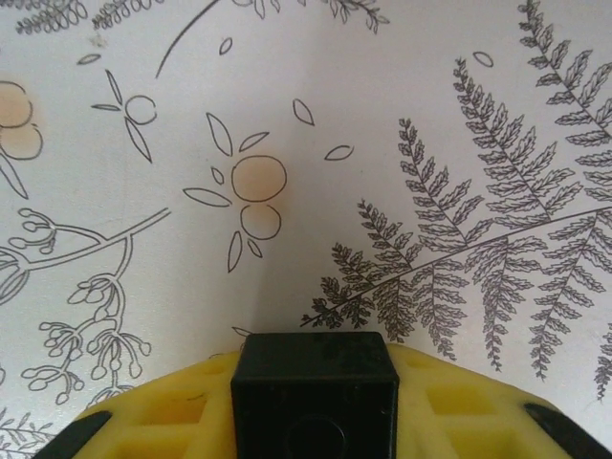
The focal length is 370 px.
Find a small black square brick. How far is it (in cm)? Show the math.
Location: (316, 394)
Edge pixels: (232, 395), (397, 395)
Apparent size = 397 - 232 = 165 px
True size ≈ 3.2 cm
Distance from the camera = focal length × true size / apparent size = 370 × 3.2 / 165 = 7.2 cm
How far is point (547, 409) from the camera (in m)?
0.06
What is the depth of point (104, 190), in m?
0.09
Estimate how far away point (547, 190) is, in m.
0.09
